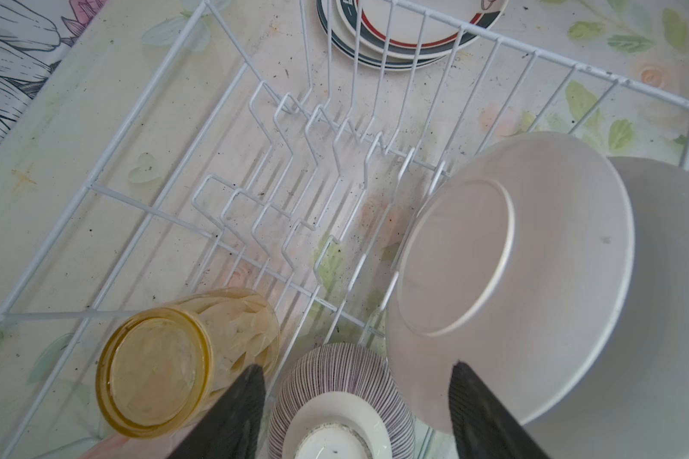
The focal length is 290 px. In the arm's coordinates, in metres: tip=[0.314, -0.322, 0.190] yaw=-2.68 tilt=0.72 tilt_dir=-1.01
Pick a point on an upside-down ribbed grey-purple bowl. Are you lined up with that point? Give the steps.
Upside-down ribbed grey-purple bowl: pixel (339, 384)
Spot straight below the gripper: (370, 331)
Offset right in the picture ≈ -0.020 m
Offset up in the picture ≈ -0.026 m
Picture right, in the arm's axes = (cos(yaw), sin(yaw)) = (cos(-2.68), sin(-2.68)) = (-0.895, -0.445)
Picture up, in the arm's axes = (-sin(yaw), cos(yaw)) = (0.445, -0.895)
Move = offset right * picture right + offset up * picture up = -0.020 * (-0.895, -0.445) + (-0.026) * (0.445, -0.895) = (0.006, 0.032) m
Goal = tip + move = (0.314, -0.322) + (0.006, 0.032) = (0.320, -0.290) m
Length of the move = sqrt(0.006^2 + 0.032^2) = 0.033 m
Lined up (within 0.02 m)? 0.033 >= 0.02, so no
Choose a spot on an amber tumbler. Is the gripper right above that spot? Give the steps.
Amber tumbler: pixel (157, 362)
Spot straight below the gripper: (370, 331)
Offset right in the picture ≈ -0.114 m
Offset up in the picture ≈ -0.006 m
Picture right, in the arm's axes = (cos(yaw), sin(yaw)) = (cos(-2.68), sin(-2.68)) = (-0.895, -0.445)
Picture up, in the arm's axes = (-sin(yaw), cos(yaw)) = (0.445, -0.895)
Move = offset right * picture right + offset up * picture up = -0.114 * (-0.895, -0.445) + (-0.006) * (0.445, -0.895) = (0.099, 0.056) m
Goal = tip + move = (0.314, -0.322) + (0.099, 0.056) = (0.413, -0.266) m
Length of the move = sqrt(0.099^2 + 0.056^2) = 0.114 m
Lined up (within 0.02 m)? 0.114 >= 0.02, so no
